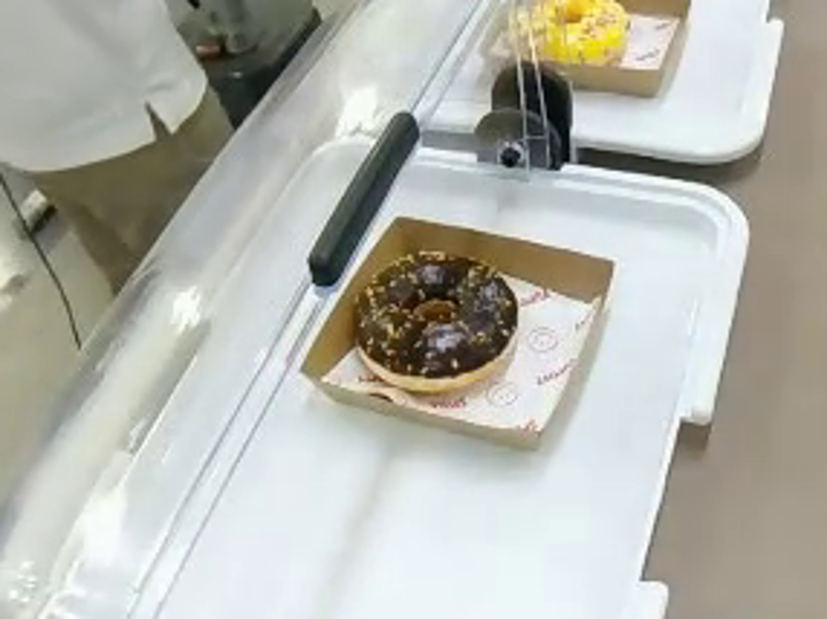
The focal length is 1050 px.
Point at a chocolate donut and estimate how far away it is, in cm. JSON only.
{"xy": [438, 310], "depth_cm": 58.2}
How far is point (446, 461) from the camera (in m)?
0.545
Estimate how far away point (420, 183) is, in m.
0.674
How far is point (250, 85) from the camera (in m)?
1.686
